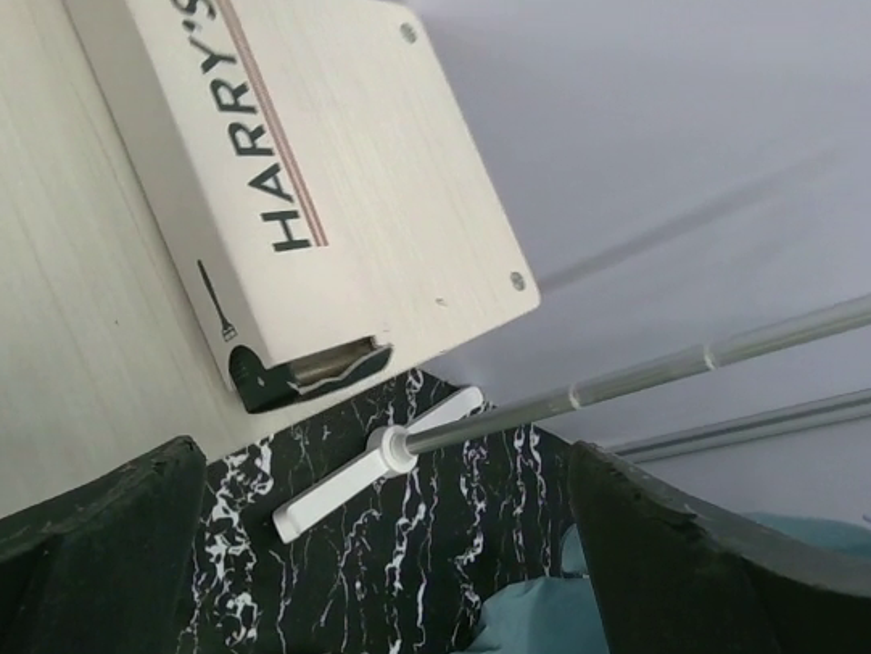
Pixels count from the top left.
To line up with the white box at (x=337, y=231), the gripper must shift left.
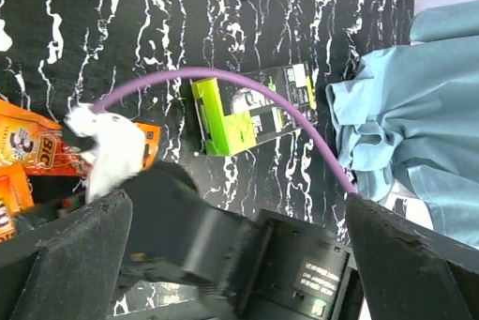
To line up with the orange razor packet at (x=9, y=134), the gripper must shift left.
